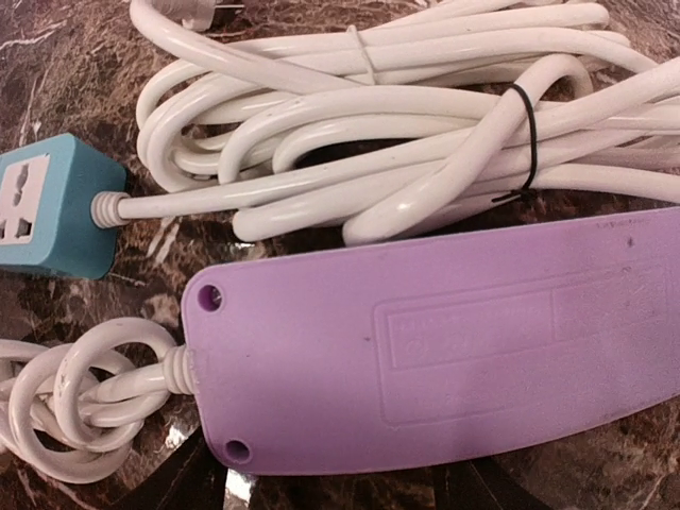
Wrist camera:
In the frame, which way do you look from the purple power strip to find the teal socket block at (48, 207): down or up?
=> Up.
In the photo, is the teal socket block at (48, 207) right or left of the purple power strip?
=> Left.
